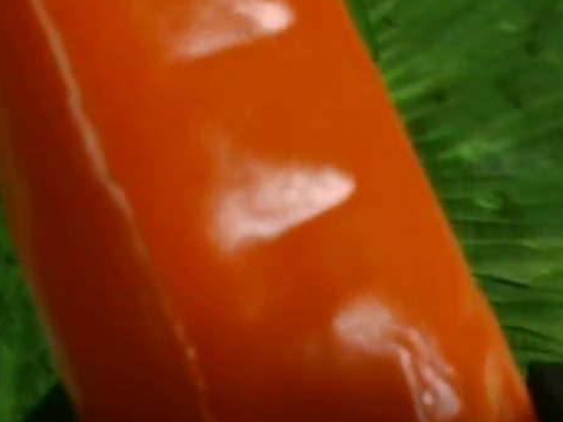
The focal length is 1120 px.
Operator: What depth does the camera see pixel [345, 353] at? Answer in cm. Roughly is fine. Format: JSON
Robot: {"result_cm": 8}
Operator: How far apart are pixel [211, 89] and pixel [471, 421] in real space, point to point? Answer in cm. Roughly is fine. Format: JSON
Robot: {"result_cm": 3}
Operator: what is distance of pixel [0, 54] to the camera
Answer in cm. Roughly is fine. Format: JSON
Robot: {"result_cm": 8}
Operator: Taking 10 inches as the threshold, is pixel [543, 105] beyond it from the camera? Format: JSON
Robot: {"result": false}
